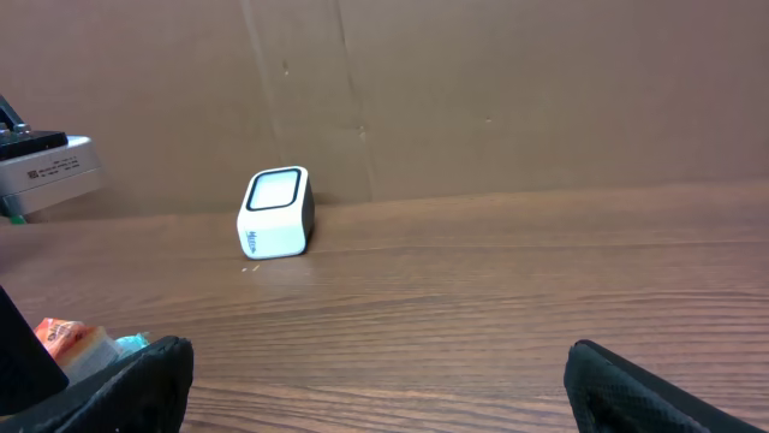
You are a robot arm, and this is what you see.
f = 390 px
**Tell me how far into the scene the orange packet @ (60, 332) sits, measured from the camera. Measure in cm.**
21.5cm

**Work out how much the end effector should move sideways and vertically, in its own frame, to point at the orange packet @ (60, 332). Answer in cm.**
left 17.9cm / down 7.8cm

